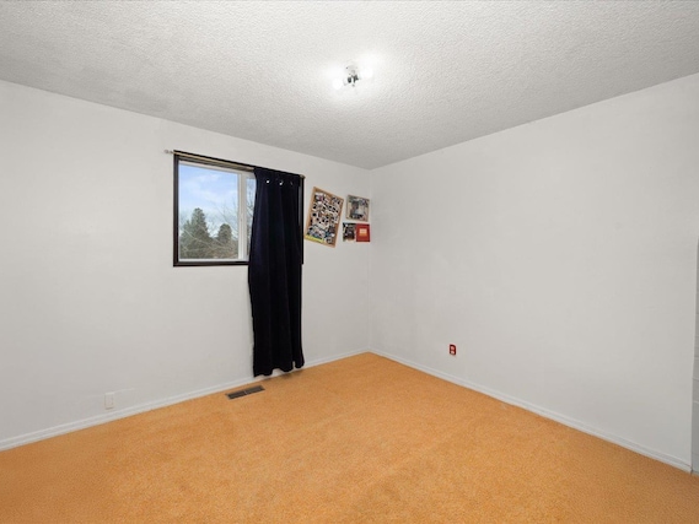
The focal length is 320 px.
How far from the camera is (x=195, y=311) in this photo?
2.74m

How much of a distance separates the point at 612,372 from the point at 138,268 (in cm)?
355

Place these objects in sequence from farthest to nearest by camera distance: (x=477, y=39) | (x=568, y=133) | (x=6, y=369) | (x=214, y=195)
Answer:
(x=214, y=195)
(x=568, y=133)
(x=6, y=369)
(x=477, y=39)

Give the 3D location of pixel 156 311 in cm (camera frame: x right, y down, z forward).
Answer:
(-159, 40, 253)

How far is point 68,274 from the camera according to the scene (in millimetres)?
2153

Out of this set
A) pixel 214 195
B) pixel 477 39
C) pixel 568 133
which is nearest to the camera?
pixel 477 39

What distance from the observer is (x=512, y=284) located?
9.06 ft

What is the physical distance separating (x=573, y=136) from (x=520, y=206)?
60cm

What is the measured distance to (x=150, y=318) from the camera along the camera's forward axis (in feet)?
8.21

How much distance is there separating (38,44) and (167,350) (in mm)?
2131

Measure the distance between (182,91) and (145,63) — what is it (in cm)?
32

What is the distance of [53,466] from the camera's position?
1799 mm

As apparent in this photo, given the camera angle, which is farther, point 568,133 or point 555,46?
point 568,133

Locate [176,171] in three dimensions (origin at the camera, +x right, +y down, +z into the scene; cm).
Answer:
(-146, -76, 260)

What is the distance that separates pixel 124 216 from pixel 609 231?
3.53 metres

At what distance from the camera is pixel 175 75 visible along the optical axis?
6.21 feet

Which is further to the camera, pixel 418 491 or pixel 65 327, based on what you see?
pixel 65 327

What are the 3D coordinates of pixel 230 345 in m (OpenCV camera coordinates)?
(-1.13, 0.79, 2.94)

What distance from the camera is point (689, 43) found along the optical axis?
1.67 meters

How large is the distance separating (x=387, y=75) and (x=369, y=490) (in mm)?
2370

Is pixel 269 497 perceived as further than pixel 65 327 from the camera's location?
No

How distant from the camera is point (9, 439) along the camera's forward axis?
6.42ft

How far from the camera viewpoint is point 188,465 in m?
1.85
